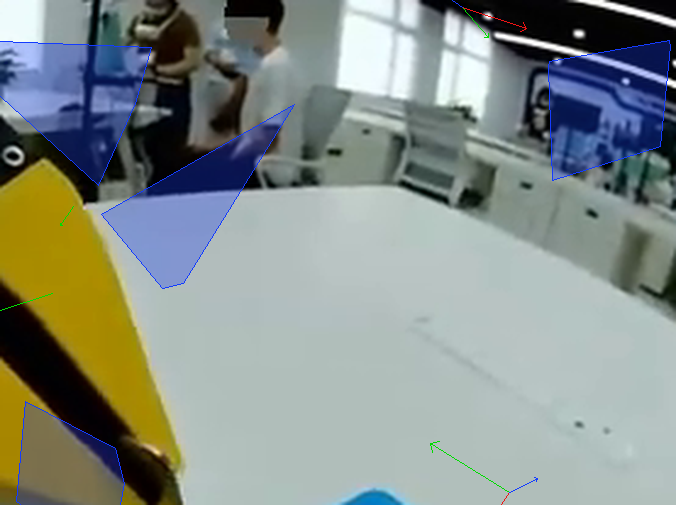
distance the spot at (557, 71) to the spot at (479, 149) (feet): 13.3
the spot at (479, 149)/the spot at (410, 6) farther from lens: spot at (410, 6)
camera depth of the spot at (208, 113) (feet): 7.5
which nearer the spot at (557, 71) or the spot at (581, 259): spot at (581, 259)
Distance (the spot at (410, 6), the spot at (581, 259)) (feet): 12.8
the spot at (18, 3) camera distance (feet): 10.1
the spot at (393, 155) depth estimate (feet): 9.8
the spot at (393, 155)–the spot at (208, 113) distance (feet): 3.8
